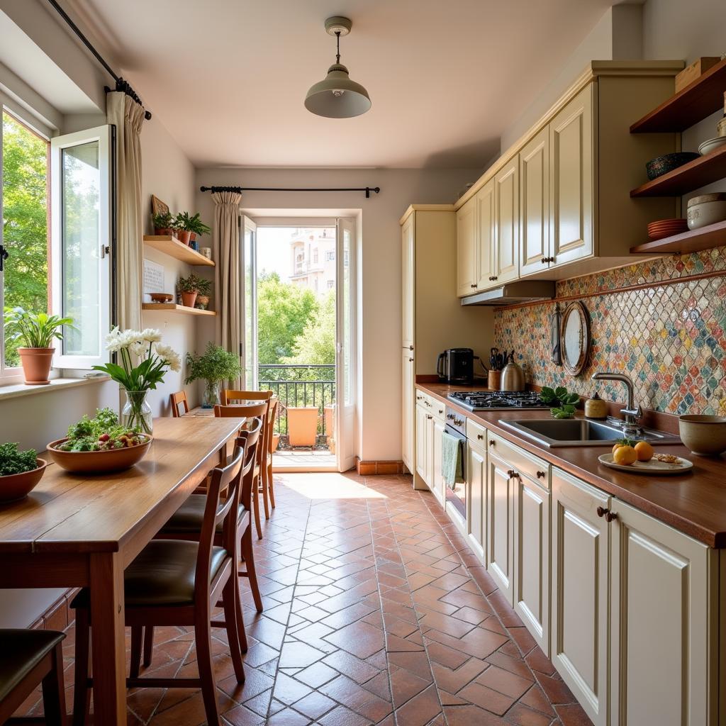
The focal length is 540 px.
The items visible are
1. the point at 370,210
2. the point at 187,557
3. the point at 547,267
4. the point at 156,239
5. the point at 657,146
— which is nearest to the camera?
the point at 187,557

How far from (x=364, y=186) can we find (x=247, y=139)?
4.01 ft

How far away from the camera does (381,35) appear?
9.21 feet

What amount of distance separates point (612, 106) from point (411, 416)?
3000 millimetres

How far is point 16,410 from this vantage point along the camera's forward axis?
2184mm

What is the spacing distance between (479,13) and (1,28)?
82.5 inches

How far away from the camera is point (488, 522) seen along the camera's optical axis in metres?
2.71

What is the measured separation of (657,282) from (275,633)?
2.25 metres

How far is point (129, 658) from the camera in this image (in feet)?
7.25

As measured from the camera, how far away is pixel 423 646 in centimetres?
229

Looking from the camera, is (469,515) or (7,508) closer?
(7,508)

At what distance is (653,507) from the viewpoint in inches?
51.5

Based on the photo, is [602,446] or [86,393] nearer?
[602,446]

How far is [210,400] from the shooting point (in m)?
4.76

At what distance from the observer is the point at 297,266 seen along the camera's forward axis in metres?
14.5

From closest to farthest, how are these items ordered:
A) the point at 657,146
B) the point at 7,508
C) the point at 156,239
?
the point at 7,508
the point at 657,146
the point at 156,239

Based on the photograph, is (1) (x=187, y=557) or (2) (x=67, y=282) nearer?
(1) (x=187, y=557)

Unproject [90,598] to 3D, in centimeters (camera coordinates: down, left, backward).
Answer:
(54, 62, -123)

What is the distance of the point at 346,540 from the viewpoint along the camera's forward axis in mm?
3486

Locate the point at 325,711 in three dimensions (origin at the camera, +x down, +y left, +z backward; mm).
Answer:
(1216, 132, -1887)

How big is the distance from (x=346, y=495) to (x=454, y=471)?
1545 millimetres

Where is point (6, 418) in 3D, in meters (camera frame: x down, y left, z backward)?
(0.22, 1.40, -2.12)

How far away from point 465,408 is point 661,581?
1808mm
